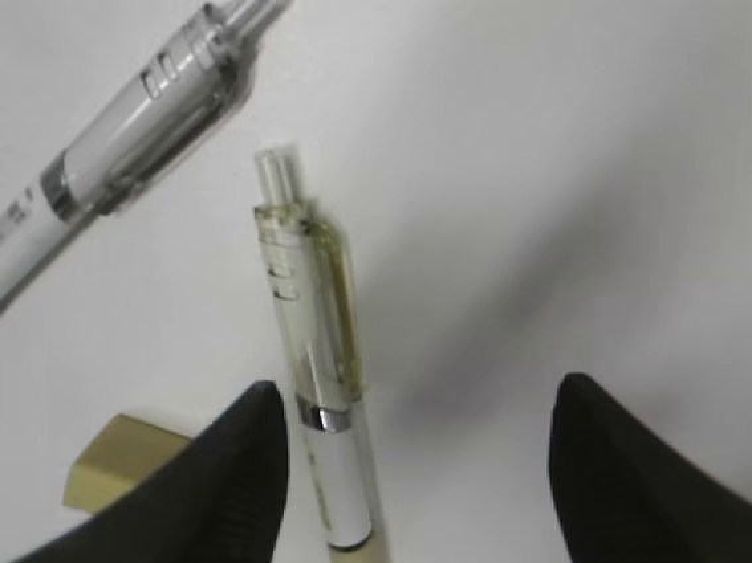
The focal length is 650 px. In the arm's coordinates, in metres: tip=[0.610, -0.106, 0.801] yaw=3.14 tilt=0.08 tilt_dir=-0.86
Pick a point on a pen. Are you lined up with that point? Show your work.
Pen: at (195, 80)
Going straight down, the gripper lands at: (425, 359)
Offset right in the picture ≈ -0.042 m
Offset up in the picture ≈ 0.060 m
Picture right, in the arm's axes = (cos(yaw), sin(yaw)) = (cos(3.14), sin(3.14)) = (-1.000, 0.002)
Picture up, in the arm's axes = (-sin(yaw), cos(yaw)) = (-0.002, -1.000)
Move = offset right · picture right + offset up · picture up = -0.042 · (-1.000, 0.002) + 0.060 · (-0.002, -1.000) = (0.042, -0.060) m
New position = tip + move = (0.610, -0.106) + (0.042, -0.060) = (0.652, -0.166) m
Length of the move = √(0.042² + (-0.060)²) = 0.073 m
Lined up (within 0.02 m)? 0.073 ≥ 0.02, so no
